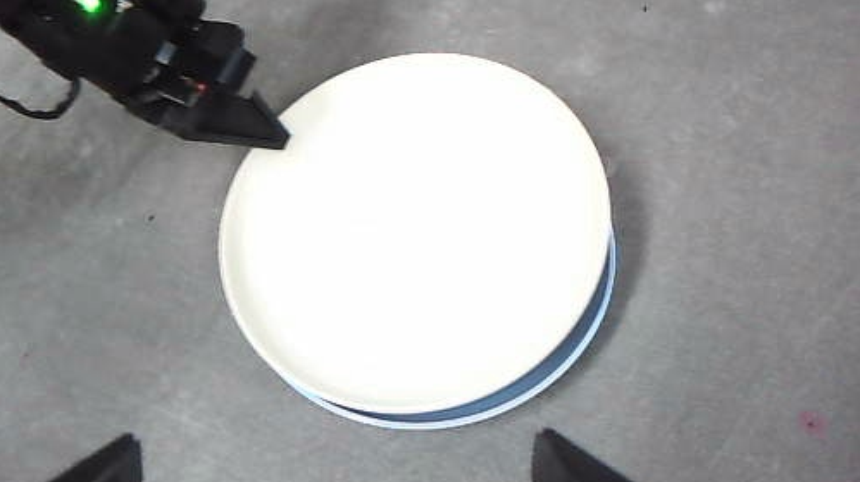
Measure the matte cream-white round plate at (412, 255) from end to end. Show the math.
Real size: about 20.1 cm
Edges: (291, 381), (543, 87)
Size in pixels = sqrt((543 - 291)^2 + (381 - 87)^2) = 387 px
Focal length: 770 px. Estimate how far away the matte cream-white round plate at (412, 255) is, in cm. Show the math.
Depth = focal length * real size / size in pixels = 770 * 20.1 / 387 = 40.0 cm
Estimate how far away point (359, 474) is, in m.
0.39
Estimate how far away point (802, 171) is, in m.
0.42
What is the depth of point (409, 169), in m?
0.43
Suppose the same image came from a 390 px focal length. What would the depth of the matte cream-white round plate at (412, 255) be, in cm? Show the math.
Depth = focal length * real size / size in pixels = 390 * 20.1 / 387 = 20.3 cm
